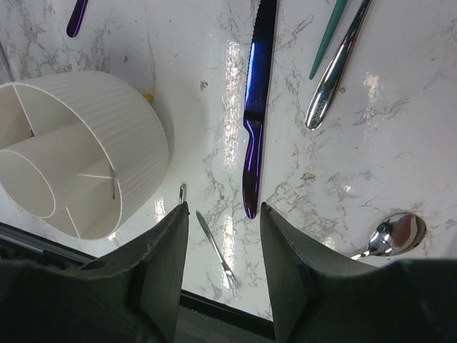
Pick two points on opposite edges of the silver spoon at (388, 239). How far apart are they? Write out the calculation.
Actual size ≈ 3.3 cm
Endpoints: (377, 226), (400, 253)
Apparent size = sqrt((400 - 377)^2 + (253 - 226)^2) = 35 px
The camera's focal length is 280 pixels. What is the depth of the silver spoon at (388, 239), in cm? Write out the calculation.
Distance = focal length * actual size / apparent size = 280 * 3.3 / 35 = 26.4 cm
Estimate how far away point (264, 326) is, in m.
0.390
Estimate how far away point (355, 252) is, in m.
0.278
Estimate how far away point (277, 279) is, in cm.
10.1
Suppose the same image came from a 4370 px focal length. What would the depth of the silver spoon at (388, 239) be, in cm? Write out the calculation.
Distance = focal length * actual size / apparent size = 4370 * 3.3 / 35 = 412.0 cm
